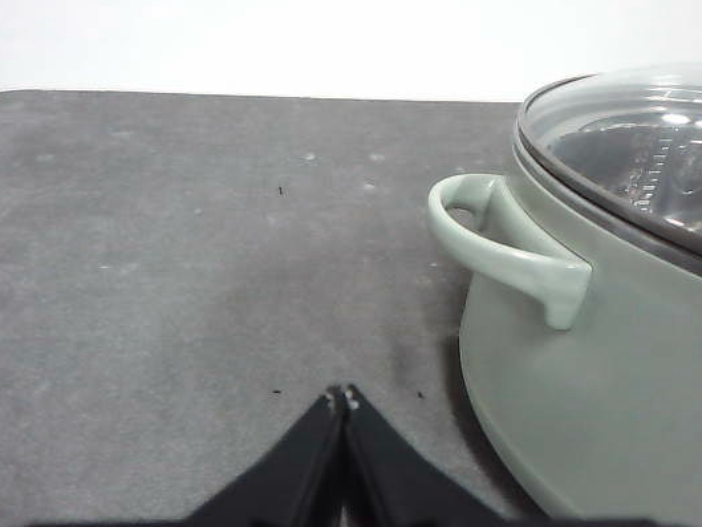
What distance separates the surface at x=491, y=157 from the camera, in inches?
It's about 23.5 inches away.
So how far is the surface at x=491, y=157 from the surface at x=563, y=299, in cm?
Roughly 43.1 centimeters.
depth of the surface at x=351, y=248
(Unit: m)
I'd say 0.429 meters.
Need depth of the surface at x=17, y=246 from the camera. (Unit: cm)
It's about 40.7 centimeters away.
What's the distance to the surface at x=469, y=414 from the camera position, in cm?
Depth: 29.6 centimeters.
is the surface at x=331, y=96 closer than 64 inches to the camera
yes
